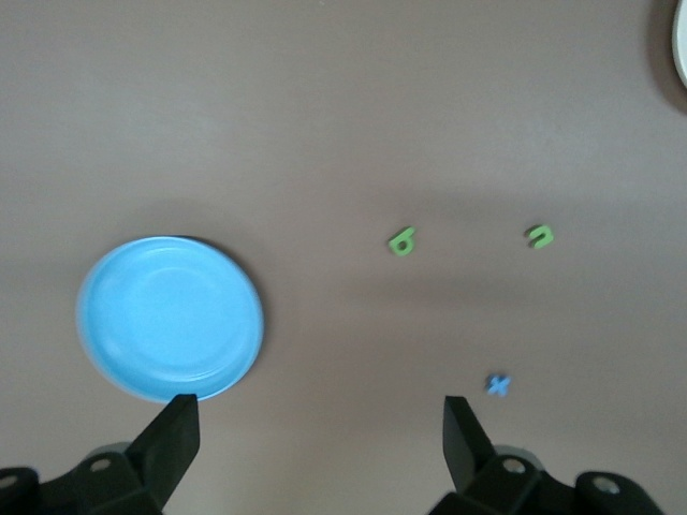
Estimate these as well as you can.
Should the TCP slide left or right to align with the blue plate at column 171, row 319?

Left.

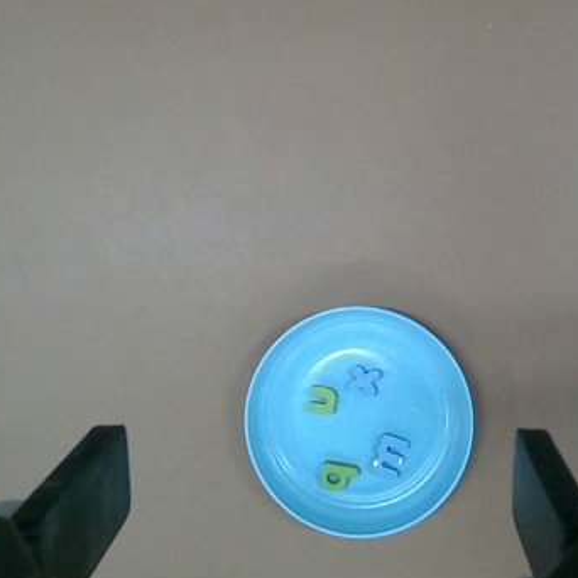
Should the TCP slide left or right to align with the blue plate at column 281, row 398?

Left.

